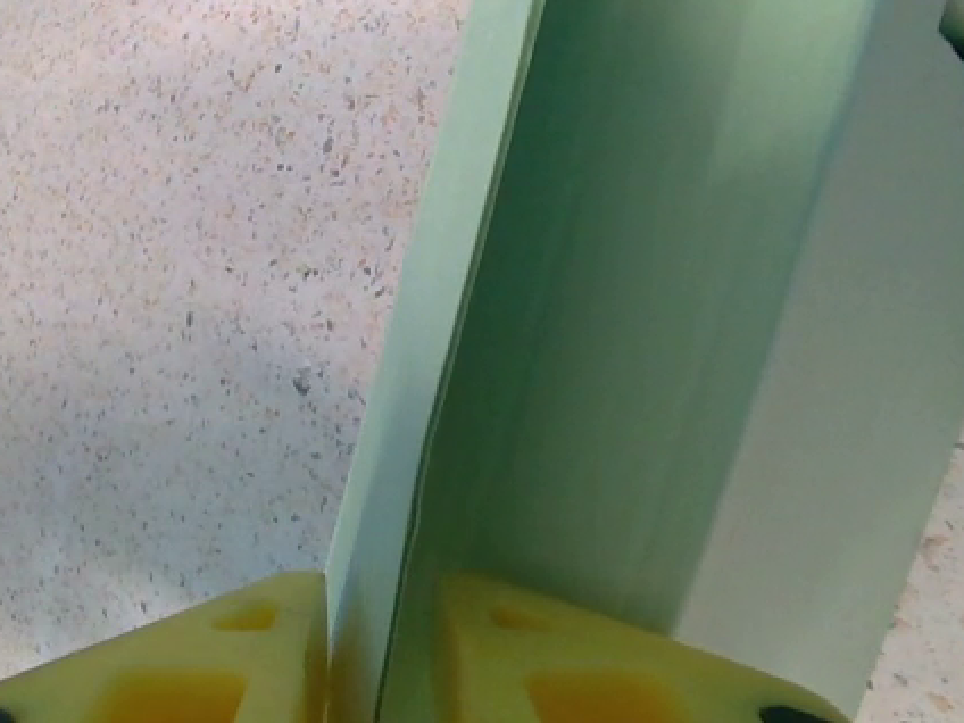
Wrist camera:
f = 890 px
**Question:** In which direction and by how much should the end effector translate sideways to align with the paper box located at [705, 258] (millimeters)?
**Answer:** right: 30

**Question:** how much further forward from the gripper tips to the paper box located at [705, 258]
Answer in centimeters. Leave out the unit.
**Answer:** 0.7

